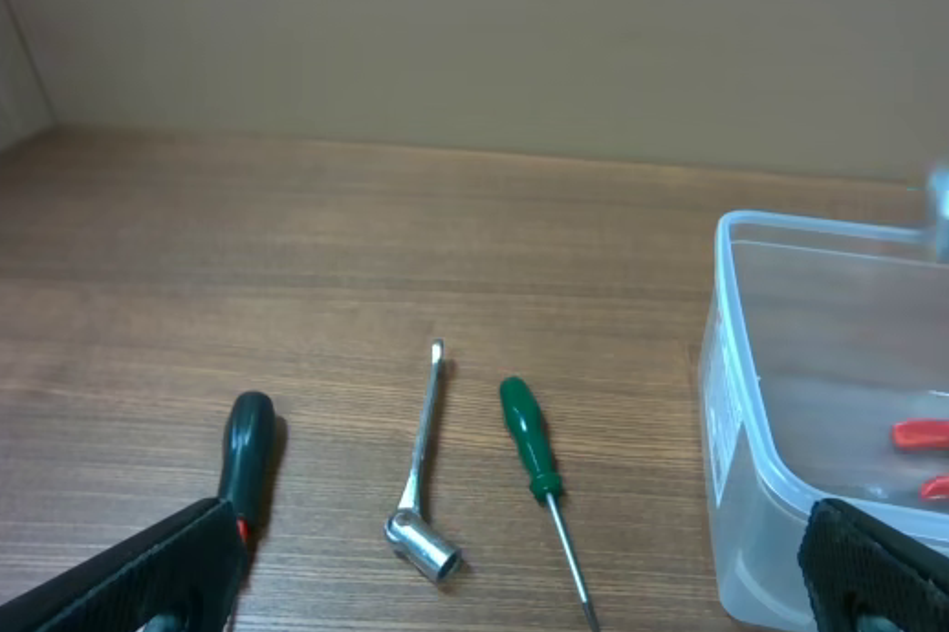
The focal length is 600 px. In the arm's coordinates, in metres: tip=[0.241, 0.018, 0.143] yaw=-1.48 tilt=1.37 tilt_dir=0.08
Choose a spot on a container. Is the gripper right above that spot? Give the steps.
Container: pixel (852, 330)
Spot straight below the gripper: below the image
Error right in the image ≈ 0.189 m
Error up in the image ≈ 0.202 m
Image right, in the arm's axes = (cos(yaw), sin(yaw)) = (cos(-1.48), sin(-1.48)) = (0.091, -0.996)
Image up, in the arm's axes = (-sin(yaw), cos(yaw)) = (0.996, 0.091)
Move = error right × image right + error up × image up = 0.189 × (0.091, -0.996) + 0.202 × (0.996, 0.091) = (0.218, -0.170) m
Goal = tip + move = (0.241, 0.018) + (0.218, -0.170) = (0.459, -0.152) m
Length of the move = √(0.218² + (-0.170)²) = 0.276 m
Lined up (within 0.02 m)? 0.276 ≥ 0.02, so no
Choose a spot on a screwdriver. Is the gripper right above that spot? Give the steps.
Screwdriver: pixel (519, 405)
Spot straight below the gripper: below the image
Error right in the image ≈ 0.004 m
Error up in the image ≈ 0.162 m
Image right, in the arm's axes = (cos(yaw), sin(yaw)) = (cos(-1.48), sin(-1.48)) = (0.091, -0.996)
Image up, in the arm's axes = (-sin(yaw), cos(yaw)) = (0.996, 0.091)
Move = error right × image right + error up × image up = 0.004 × (0.091, -0.996) + 0.162 × (0.996, 0.091) = (0.162, 0.011) m
Goal = tip + move = (0.241, 0.018) + (0.162, 0.011) = (0.403, 0.029) m
Length of the move = √(0.162² + 0.011²) = 0.162 m
Lined up (within 0.02 m)? 0.162 ≥ 0.02, so no
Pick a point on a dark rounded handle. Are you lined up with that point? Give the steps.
Dark rounded handle: pixel (251, 427)
Spot straight below the gripper: below the image
Error right in the image ≈ -0.122 m
Error up in the image ≈ 0.135 m
Image right, in the arm's axes = (cos(yaw), sin(yaw)) = (cos(-1.48), sin(-1.48)) = (0.091, -0.996)
Image up, in the arm's axes = (-sin(yaw), cos(yaw)) = (0.996, 0.091)
Move = error right × image right + error up × image up = -0.122 × (0.091, -0.996) + 0.135 × (0.996, 0.091) = (0.123, 0.134) m
Goal = tip + move = (0.241, 0.018) + (0.123, 0.134) = (0.364, 0.152) m
Length of the move = √(0.123² + 0.134²) = 0.182 m
Lined up (within 0.02 m)? 0.182 ≥ 0.02, so no
